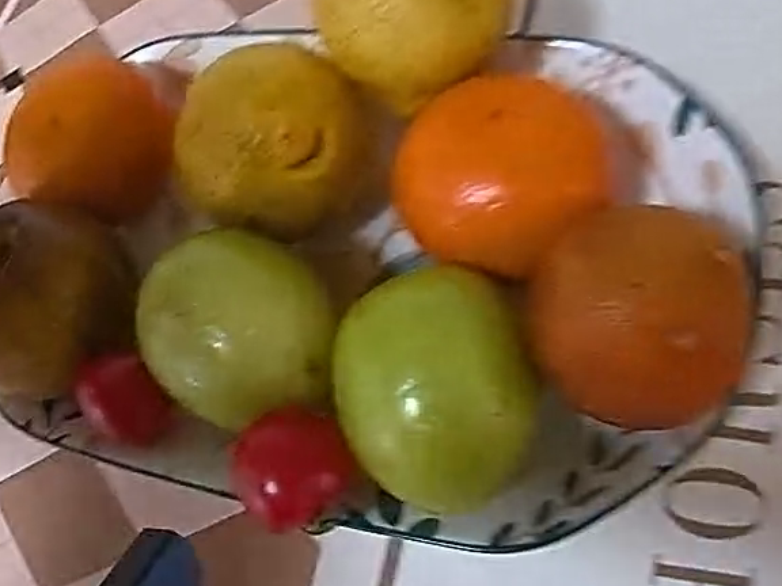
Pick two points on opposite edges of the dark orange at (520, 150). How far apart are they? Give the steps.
Physical span ≈ 5.9 cm
Opposite edges: (419, 242), (581, 96)
Span in pixels = √((581 − 419)² + (242 − 96)²) = 218 px
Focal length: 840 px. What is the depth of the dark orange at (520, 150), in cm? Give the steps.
Distance = focal length × physical span / span in pixels = 840 × 5.9 / 218 = 22.7 cm
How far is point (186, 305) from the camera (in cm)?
21.0
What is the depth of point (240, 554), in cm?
24.5
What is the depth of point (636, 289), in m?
0.183
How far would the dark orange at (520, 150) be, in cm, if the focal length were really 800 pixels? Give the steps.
Distance = focal length × physical span / span in pixels = 800 × 5.9 / 218 = 21.7 cm
